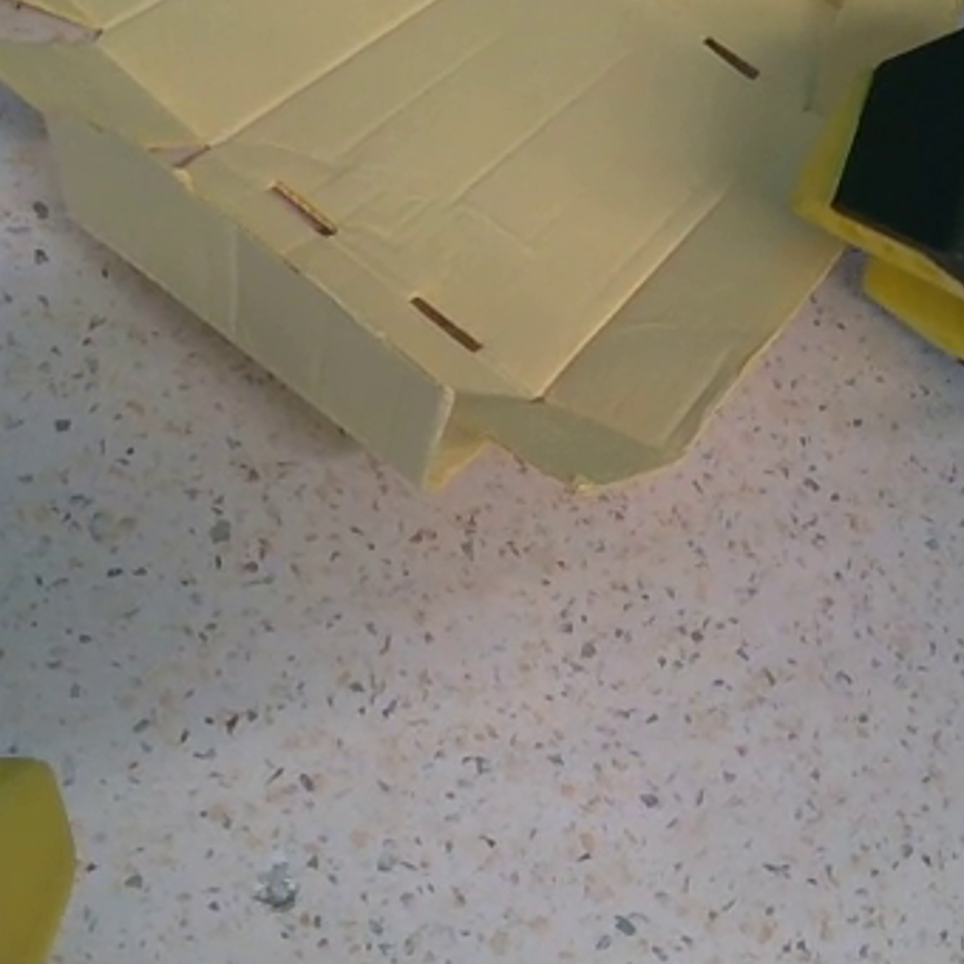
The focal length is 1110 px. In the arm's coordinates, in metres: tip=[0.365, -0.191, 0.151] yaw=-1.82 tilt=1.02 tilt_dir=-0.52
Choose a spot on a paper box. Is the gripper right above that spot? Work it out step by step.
Paper box: at (503, 106)
Where the gripper would land: (271, 917)
Error right in the picture ≈ 0.035 m
Error up in the picture ≈ 0.208 m
Picture right, in the arm's axes = (cos(yaw), sin(yaw)) = (cos(-1.82), sin(-1.82)) = (-0.247, -0.969)
Picture up, in the arm's axes = (-sin(yaw), cos(yaw)) = (0.969, -0.247)
Move = error right * picture right + error up * picture up = 0.035 * (-0.247, -0.969) + 0.208 * (0.969, -0.247) = (0.193, -0.085) m
New position = tip + move = (0.365, -0.191) + (0.193, -0.085) = (0.558, -0.276) m
Length of the move = sqrt(0.193^2 + (-0.085)^2) = 0.211 m
Lined up (within 0.02 m)? 0.211 >= 0.02, so no
